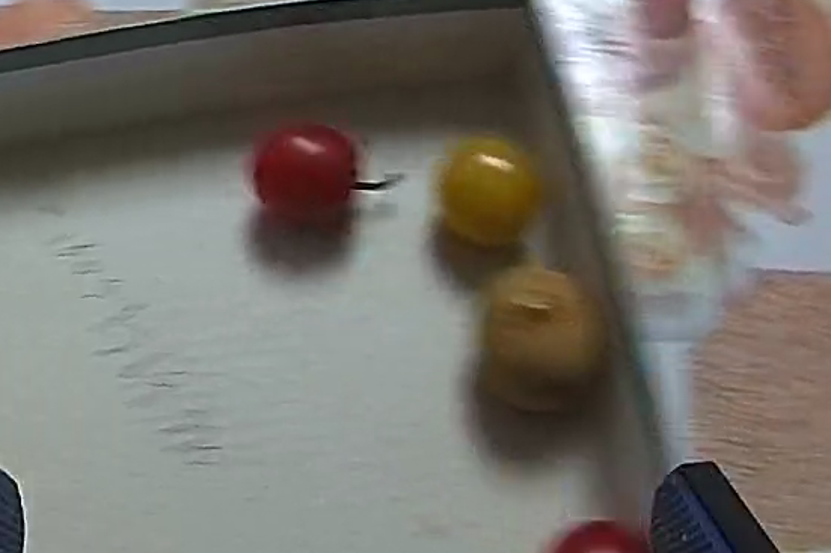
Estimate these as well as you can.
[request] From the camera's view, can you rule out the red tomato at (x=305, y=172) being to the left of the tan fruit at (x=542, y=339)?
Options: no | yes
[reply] no
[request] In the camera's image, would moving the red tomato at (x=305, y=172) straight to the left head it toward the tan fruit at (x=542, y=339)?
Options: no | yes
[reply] no
